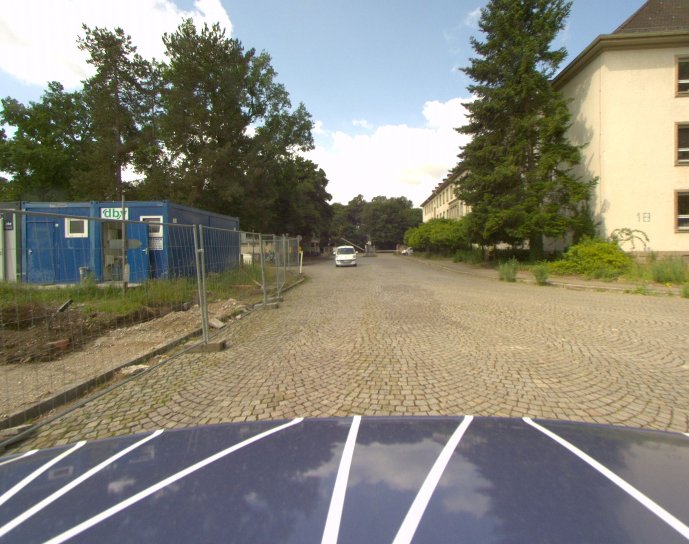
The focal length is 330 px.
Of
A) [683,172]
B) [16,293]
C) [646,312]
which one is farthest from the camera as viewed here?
[683,172]

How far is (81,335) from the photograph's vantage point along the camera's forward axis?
6.67 m

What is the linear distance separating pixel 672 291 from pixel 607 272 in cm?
234

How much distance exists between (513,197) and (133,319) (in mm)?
16831

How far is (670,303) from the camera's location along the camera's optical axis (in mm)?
8789

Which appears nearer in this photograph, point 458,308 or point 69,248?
point 458,308

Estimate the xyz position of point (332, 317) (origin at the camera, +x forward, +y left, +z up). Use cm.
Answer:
(811, 28, -109)

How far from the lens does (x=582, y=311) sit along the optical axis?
7776 mm

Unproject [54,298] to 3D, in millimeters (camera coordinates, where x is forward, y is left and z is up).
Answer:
(8754, 7305, -653)

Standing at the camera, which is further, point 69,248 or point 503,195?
point 503,195

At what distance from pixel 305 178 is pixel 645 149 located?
4855cm

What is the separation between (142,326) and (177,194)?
2487cm

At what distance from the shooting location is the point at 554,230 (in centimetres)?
1610

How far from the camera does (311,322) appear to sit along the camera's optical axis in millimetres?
7754

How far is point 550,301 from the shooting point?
9.28 metres

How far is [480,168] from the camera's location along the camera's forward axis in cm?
2041

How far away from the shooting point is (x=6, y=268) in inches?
446

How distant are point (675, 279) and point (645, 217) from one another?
741cm

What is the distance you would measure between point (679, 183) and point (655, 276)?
346 inches

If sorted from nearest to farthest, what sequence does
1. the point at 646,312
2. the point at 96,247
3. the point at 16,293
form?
the point at 646,312, the point at 16,293, the point at 96,247

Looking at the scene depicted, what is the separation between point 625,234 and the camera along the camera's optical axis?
16.6 m

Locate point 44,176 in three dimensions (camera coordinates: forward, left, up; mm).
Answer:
(47478, 42063, 13574)

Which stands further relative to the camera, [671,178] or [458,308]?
[671,178]
